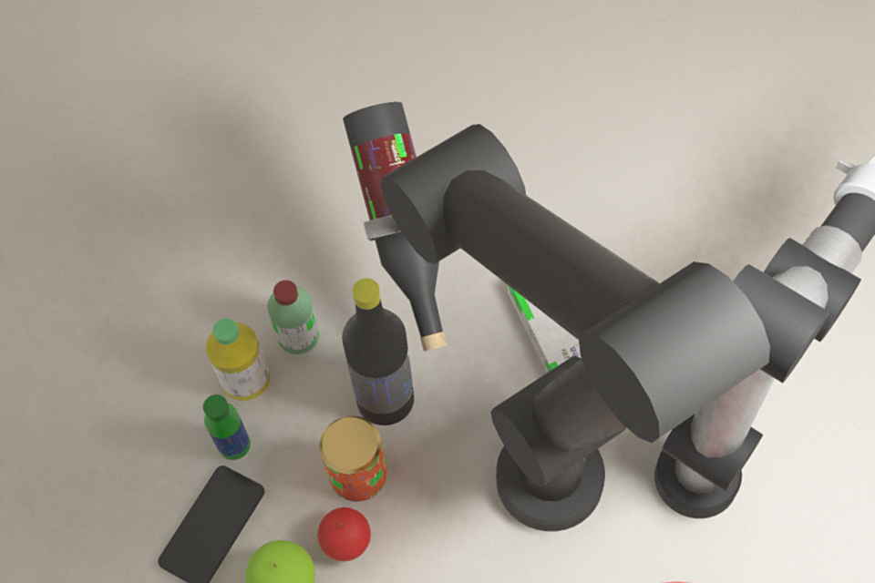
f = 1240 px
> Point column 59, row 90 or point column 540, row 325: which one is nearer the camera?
point column 540, row 325
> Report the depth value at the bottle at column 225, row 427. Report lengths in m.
1.51
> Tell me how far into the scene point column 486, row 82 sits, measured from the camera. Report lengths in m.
1.86
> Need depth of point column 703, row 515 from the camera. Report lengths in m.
1.52
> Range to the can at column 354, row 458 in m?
1.47
